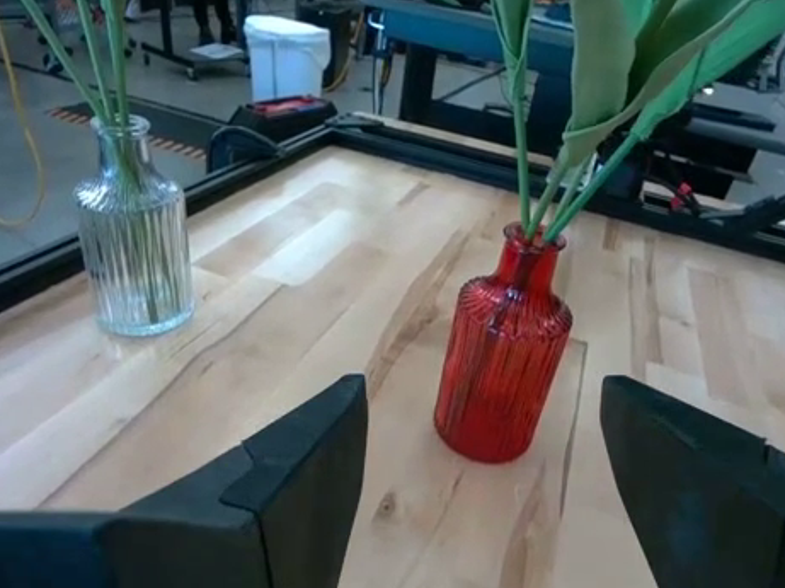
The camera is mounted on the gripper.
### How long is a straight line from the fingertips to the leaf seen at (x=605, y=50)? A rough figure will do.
~0.12 m

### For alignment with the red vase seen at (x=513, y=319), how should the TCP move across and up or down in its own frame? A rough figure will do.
0.03 m to the right, then 0.04 m down

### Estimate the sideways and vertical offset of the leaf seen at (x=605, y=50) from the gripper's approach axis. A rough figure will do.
0.04 m to the right, then 0.07 m up

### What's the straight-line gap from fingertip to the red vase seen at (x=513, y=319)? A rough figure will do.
~0.15 m

